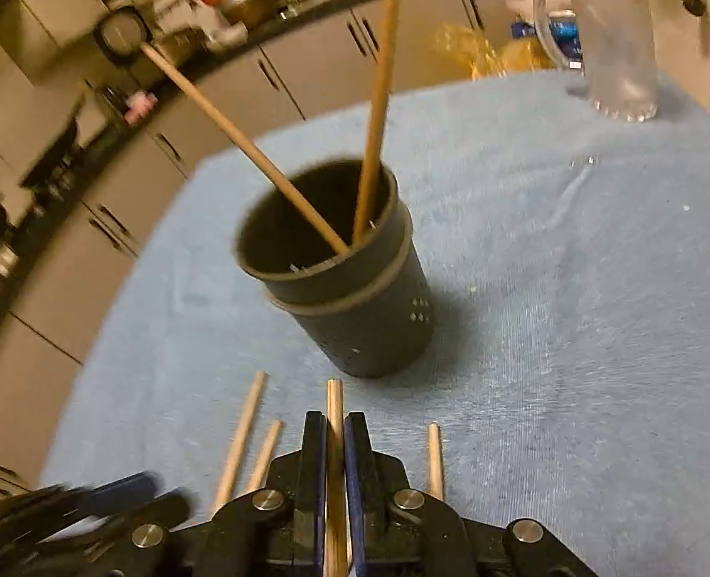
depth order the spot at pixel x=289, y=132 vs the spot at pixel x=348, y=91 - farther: spot at pixel x=348, y=91
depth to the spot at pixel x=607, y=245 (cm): 20.9
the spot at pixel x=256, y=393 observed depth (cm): 24.0
